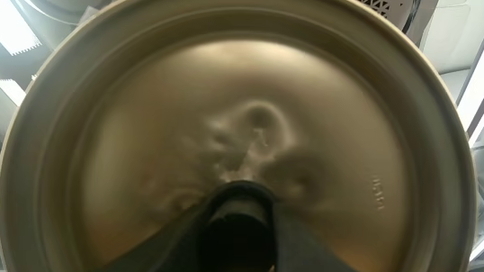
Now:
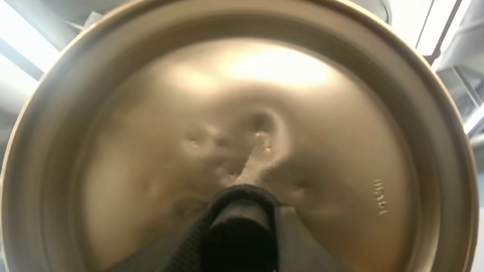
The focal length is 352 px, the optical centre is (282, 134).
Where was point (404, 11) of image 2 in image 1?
hidden
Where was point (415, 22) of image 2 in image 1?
hidden
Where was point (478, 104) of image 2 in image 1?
out of view
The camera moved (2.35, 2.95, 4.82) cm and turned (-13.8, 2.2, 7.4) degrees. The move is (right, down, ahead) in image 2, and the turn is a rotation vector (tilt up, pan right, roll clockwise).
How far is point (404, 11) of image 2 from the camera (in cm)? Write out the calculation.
Same point in image 1: hidden, so can't triangulate
Estimated depth ≈ 243.0 cm
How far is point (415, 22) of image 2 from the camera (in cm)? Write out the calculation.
Same point in image 1: hidden, so can't triangulate
Estimated depth ≈ 240.4 cm
